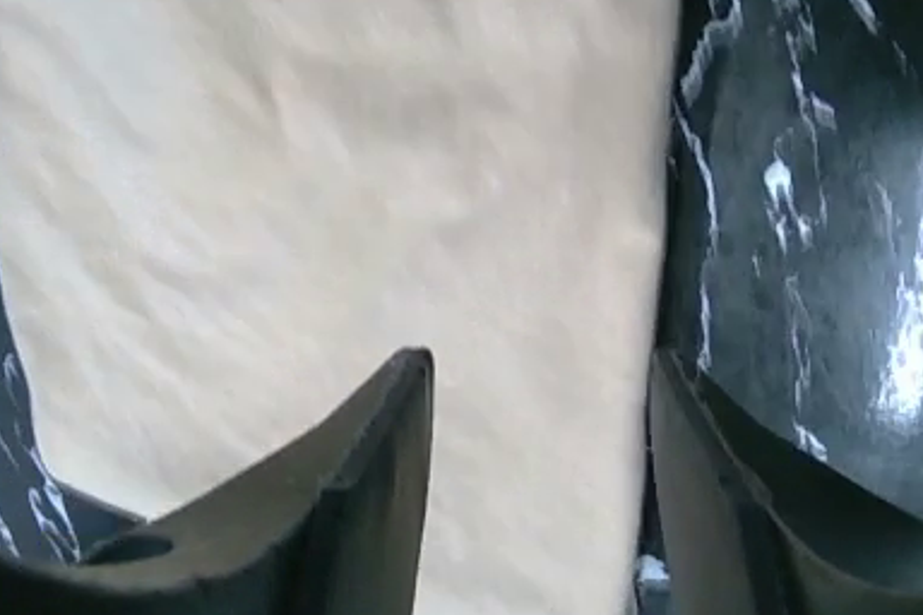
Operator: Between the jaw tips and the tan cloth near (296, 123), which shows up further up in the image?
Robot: the tan cloth near (296, 123)
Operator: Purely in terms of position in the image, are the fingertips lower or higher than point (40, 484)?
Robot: higher
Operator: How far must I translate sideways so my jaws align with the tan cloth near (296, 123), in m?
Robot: left: 0.063 meters
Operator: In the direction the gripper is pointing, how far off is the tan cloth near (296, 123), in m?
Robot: 0.099 meters
